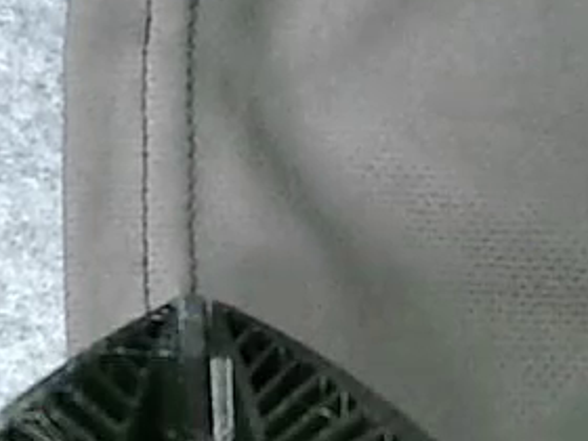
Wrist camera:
How far is the olive shirt seen at (542, 99) located from the spot at (229, 177)? Roughly is fine. -> roughly 5 cm
How far is the spot at (103, 11) located from the spot at (141, 360)? Roughly is fine. -> roughly 6 cm
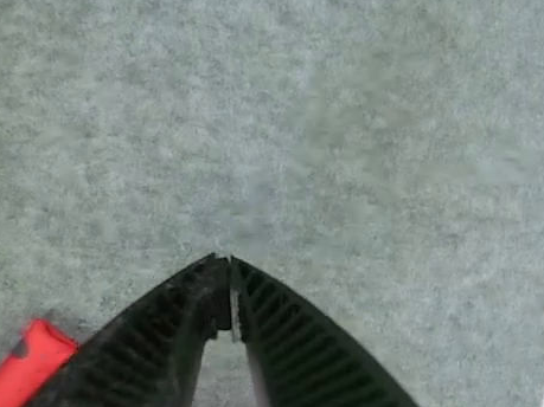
How far is the spot at (152, 174) located from the spot at (430, 322)? Roughly is fine. -> roughly 20 cm
How far is the red cloth seen at (30, 376) located from the bare table seen at (225, 81)? Roughly is fine. -> roughly 17 cm
